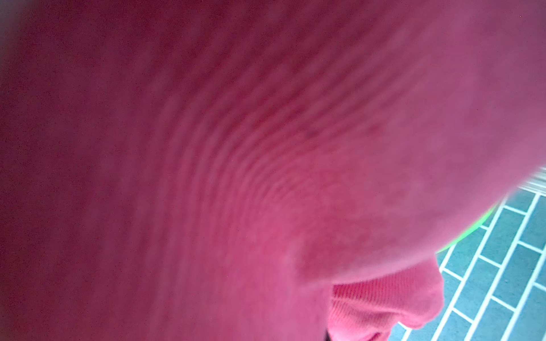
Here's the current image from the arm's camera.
Operator: How far away from the viewer does the spot at pixel [240, 322] sit in centimetres? Reply in plain English.
Robot: Around 5.2 cm.
Operator: How far away does the spot at pixel [256, 310] sit from the point where this was shot in centimetres? Reply in plain English.
Robot: That's 5.7 cm.
Operator: Tell me if the spot at pixel [246, 277] is nearer to the camera than 10 cm.
Robot: Yes
Operator: How far away from the viewer does the spot at pixel [231, 308] sit in centimetres? Reply in plain English.
Robot: Maybe 5.1 cm.
Operator: What's the spatial distance between the spot at pixel [231, 308] and the spot at pixel [240, 322] in centimetres? Reply in plain English.
Robot: approx 0.5 cm
